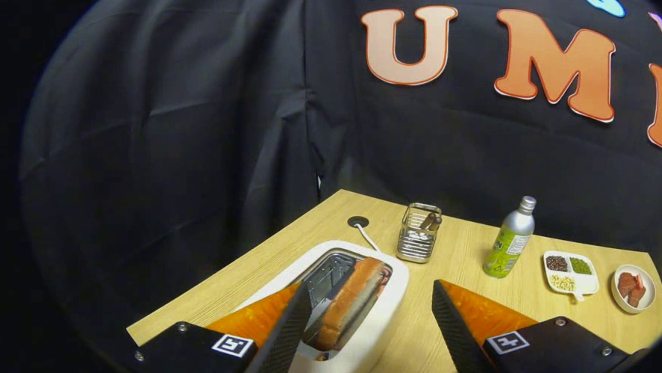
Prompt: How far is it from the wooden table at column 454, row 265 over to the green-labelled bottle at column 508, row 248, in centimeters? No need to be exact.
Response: About 13 centimeters.

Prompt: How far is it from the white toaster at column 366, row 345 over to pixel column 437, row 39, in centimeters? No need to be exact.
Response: About 77 centimeters.

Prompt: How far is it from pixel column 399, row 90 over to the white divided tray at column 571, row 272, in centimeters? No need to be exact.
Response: About 75 centimeters.

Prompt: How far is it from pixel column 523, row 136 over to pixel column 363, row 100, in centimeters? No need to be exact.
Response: About 54 centimeters.

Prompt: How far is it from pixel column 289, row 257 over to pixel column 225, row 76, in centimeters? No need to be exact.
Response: About 59 centimeters.

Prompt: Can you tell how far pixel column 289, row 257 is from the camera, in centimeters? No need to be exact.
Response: 48 centimeters.

